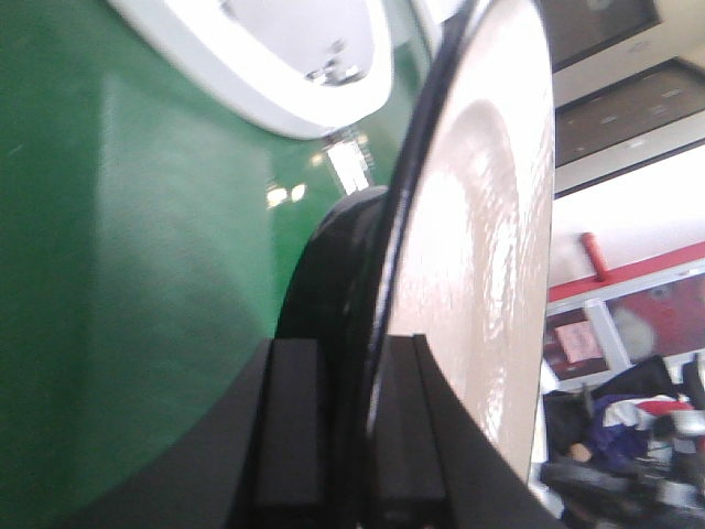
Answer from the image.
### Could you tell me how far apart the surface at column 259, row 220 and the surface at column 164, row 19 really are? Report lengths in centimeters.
16.4 centimeters

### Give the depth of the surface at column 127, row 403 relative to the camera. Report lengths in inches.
10.8 inches

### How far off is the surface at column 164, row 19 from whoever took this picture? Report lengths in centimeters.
36.6 centimeters

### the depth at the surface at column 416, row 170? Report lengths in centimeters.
10.2 centimeters

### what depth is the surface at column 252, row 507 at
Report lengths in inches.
2.9 inches

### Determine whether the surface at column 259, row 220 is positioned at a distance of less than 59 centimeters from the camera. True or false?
True

